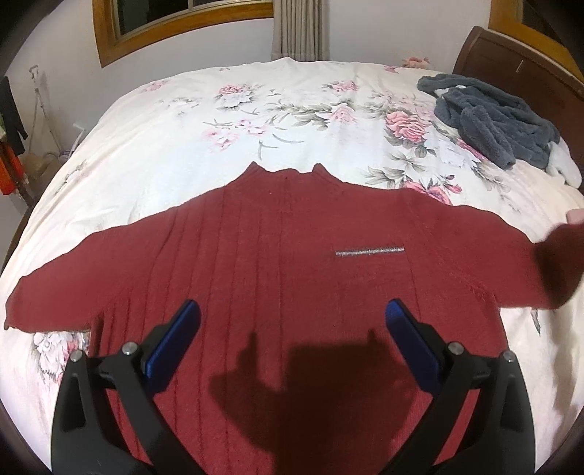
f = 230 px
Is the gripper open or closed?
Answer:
Open
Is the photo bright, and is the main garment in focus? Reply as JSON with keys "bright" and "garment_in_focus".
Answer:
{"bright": true, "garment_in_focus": true}
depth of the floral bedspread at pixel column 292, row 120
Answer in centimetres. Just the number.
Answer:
47.2
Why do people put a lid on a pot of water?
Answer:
So it boils faster
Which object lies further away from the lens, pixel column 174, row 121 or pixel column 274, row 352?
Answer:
pixel column 174, row 121
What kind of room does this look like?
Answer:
A bedroom
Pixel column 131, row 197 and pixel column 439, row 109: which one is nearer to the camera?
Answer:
pixel column 131, row 197
